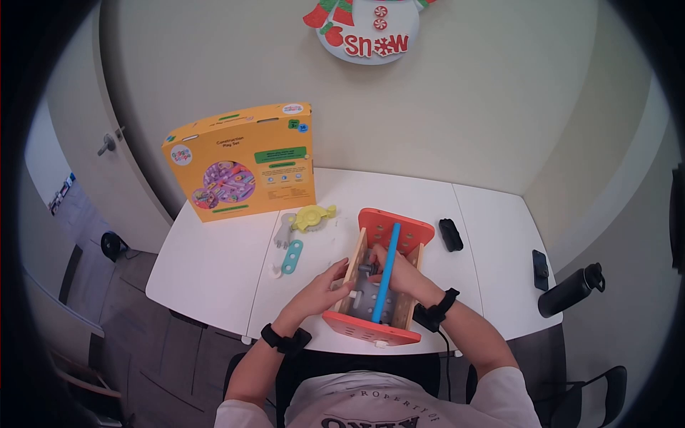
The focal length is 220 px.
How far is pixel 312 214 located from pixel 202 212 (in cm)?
36.3

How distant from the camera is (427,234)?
47.4 cm

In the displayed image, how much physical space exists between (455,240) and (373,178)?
33.7 centimetres

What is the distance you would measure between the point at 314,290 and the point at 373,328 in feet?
0.46

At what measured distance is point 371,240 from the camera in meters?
0.55

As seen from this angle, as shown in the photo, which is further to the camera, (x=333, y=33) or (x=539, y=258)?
(x=539, y=258)

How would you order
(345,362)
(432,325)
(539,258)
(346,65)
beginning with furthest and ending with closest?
(539,258) → (346,65) → (345,362) → (432,325)

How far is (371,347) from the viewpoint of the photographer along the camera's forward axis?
426 millimetres

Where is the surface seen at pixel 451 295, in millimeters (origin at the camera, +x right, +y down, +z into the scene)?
(185, 144, 364)

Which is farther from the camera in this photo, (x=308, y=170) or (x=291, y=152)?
(x=308, y=170)

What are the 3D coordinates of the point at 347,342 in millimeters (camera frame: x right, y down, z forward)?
(-12, 266, 418)

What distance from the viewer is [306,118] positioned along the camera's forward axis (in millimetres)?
455

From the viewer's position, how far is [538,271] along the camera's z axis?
57.1 cm

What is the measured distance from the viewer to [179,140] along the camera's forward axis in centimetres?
38.4

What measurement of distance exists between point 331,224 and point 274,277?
22.3 cm

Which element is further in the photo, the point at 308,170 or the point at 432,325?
the point at 308,170

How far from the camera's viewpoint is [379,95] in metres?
0.52

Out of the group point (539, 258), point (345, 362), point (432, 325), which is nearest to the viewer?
point (432, 325)

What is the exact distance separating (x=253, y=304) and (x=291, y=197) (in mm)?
327

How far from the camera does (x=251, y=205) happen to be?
0.62 m

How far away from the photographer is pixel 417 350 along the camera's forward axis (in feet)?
1.41

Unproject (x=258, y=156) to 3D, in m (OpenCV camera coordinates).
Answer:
(-0.234, -0.154, 0.497)

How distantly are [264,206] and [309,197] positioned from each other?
0.474ft
